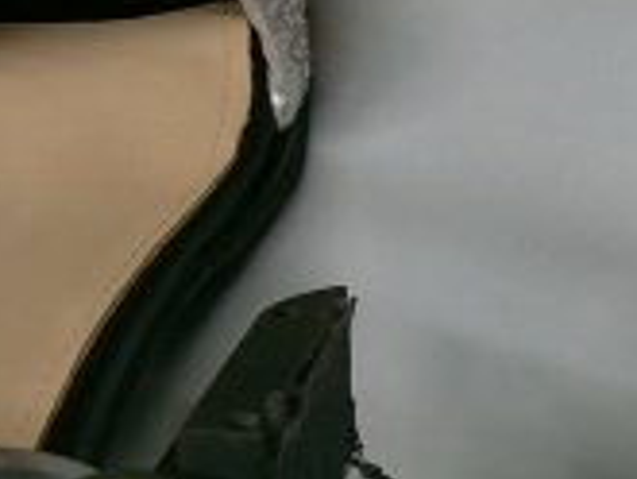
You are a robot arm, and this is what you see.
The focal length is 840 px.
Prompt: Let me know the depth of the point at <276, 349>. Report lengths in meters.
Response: 0.086 m from the camera.

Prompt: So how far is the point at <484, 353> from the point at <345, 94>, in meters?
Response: Straight line: 0.071 m.

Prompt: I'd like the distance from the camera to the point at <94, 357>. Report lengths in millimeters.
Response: Approximately 130 mm.

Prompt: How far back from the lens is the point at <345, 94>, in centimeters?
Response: Close to 18.9 cm.

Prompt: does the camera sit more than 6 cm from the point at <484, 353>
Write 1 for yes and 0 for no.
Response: 1

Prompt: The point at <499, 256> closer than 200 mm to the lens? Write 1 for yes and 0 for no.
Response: 1

